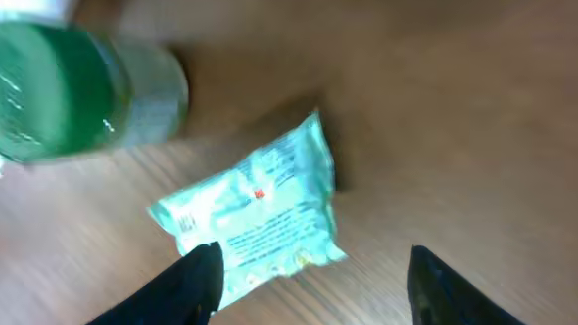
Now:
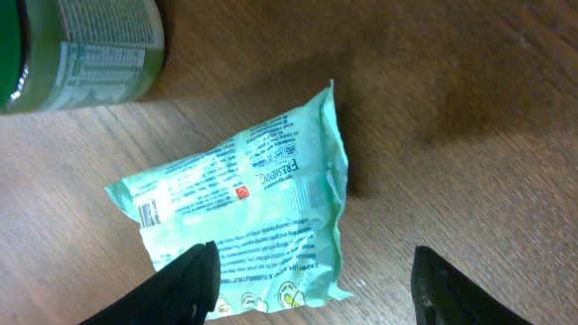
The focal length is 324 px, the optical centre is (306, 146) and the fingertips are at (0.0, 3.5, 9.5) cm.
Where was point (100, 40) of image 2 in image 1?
[152, 96]
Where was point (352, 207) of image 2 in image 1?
[339, 197]
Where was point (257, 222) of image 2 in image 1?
[273, 212]
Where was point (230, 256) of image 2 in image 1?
[254, 242]
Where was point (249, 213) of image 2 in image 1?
[266, 206]
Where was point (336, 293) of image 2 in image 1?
[334, 251]
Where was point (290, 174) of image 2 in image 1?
[292, 174]
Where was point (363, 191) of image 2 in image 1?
[348, 184]
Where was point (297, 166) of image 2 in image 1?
[297, 168]
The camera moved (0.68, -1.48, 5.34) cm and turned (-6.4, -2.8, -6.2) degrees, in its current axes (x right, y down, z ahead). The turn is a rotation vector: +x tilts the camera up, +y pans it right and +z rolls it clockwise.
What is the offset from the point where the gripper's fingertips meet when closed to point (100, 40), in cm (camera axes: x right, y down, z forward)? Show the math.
Same point in image 1: (152, 96)
Lens distortion: small
Without the rotation = (152, 96) rotated by (6.4, 2.8, 6.2) degrees = (175, 44)
Parallax in x = 175 - 100 = 75 px
Pixels from centre = 175 - 306 = -131 px
Depth = (focal length * move right - pixels from centre * move ahead) / parallax = (324 * 0.68 - (-131) * 5.34) / 75 = (220.32 - (-699.54)) / 75 = 919.86 / 75 = 12.3 cm
Right of the camera = (x - centre x) * depth / focal length = (100 - 306) * 12.3 / 324 = -7.8 cm
Down from the camera = (y - centre y) * depth / focal length = (40 - 146) * 12.3 / 324 = -4.0 cm
Offset = (right, down, depth) - fingertips = (-7.8, -4.0, 12.3) - (0.0, 3.5, 9.5) = (-7.8, -7.5, 2.8) cm
Between the fingers? no
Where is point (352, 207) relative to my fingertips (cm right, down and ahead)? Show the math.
Same point in image 1: (339, 197)
Lens distortion: small
Without the rotation = (339, 197) rotated by (6.4, 2.8, 6.2) degrees = (351, 165)
Parallax in y = 165 - 207 = -42 px
Pixels from centre = 165 - 146 = 19 px
Depth = (focal length * move down - pixels from centre * move ahead) / parallax = (324 * (-1.48) - 19 * 5.34) / (-42) = (-479.52 - 101.46) / (-42) = -580.98 / (-42) = 13.8 cm
Right of the camera = (x - centre x) * depth / focal length = (352 - 306) * 13.8 / 324 = 2.0 cm
Down from the camera = (y - centre y) * depth / focal length = (207 - 146) * 13.8 / 324 = 2.6 cm
Offset = (right, down, depth) - fingertips = (2.0, 2.6, 13.8) - (0.0, 3.5, 9.5) = (2.0, -0.9, 4.3) cm
Between the fingers? no
